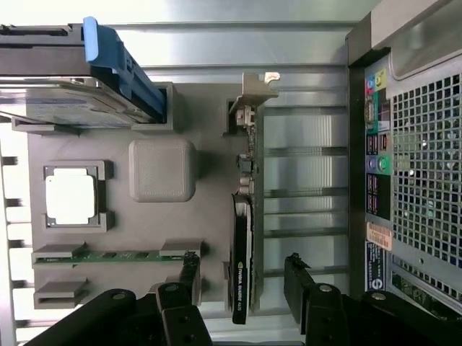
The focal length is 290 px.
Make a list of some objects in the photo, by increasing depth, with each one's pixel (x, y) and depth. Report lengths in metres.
hard drive: [83, 75], 0.113 m
green RAM stick: [426, 301], 0.201 m
green RAM stick: [84, 256], 0.253 m

